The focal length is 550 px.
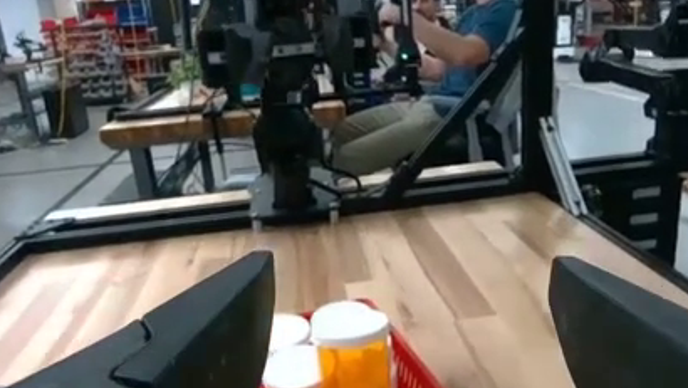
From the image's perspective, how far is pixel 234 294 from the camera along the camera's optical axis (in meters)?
0.084

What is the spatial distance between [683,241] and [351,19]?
259.1 centimetres

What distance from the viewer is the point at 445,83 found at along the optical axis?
7.817 ft

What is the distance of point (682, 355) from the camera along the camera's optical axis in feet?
0.228

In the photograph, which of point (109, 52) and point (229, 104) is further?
point (109, 52)

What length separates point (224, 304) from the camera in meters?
0.080

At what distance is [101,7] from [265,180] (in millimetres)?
4773

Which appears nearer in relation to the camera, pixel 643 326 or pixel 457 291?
pixel 643 326

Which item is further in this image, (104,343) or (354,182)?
(354,182)

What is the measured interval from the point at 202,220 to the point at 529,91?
500mm

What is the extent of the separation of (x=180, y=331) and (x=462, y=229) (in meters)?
0.659

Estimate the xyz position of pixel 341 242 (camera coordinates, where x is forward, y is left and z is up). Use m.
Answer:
(0.699, 0.002, -0.062)

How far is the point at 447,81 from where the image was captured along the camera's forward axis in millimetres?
2380

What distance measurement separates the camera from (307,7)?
1.986 feet

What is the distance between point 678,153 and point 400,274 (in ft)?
1.812

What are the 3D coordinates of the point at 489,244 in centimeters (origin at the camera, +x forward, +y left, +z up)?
(65.2, -17.6, -6.1)

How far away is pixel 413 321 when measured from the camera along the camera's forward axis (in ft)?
1.647

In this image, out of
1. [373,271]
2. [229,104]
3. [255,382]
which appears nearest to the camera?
[255,382]

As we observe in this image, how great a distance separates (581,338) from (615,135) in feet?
14.284

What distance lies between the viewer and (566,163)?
76.2 centimetres

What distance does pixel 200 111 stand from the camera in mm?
1876

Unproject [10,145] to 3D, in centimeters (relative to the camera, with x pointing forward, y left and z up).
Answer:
(529.9, 316.6, 46.5)

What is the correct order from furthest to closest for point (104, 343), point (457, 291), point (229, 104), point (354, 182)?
1. point (229, 104)
2. point (354, 182)
3. point (457, 291)
4. point (104, 343)
